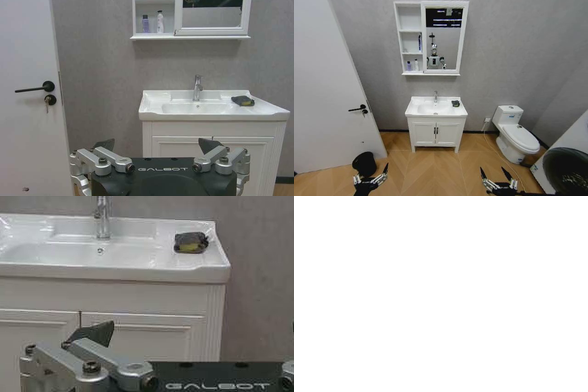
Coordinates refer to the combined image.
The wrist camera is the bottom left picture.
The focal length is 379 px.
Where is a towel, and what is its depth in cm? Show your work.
Pixel: (191, 243)
Edges: (174, 243), (208, 243)
Apparent size = 208 - 174 = 34 px
Actual size ≈ 11.2 cm
Distance = focal length · actual size / apparent size = 379 · 11.2 / 34 = 124.8 cm
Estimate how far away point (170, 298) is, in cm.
100.5
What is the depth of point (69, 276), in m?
0.971
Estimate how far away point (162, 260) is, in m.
1.202
